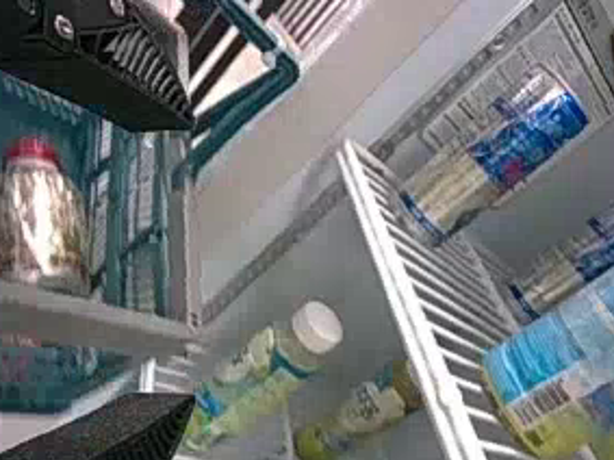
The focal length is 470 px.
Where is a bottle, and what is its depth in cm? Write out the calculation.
Pixel: (244, 393)
Edges: (239, 353), (280, 403)
Size in pixels = √((280 − 239)² + (403 − 353)²) = 65 px
True size ≈ 5.5 cm
Depth = focal length × true size / size in pixels = 470 × 5.5 / 65 = 39.8 cm
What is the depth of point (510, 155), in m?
0.301
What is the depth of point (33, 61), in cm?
12.0
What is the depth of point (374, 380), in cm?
47.9
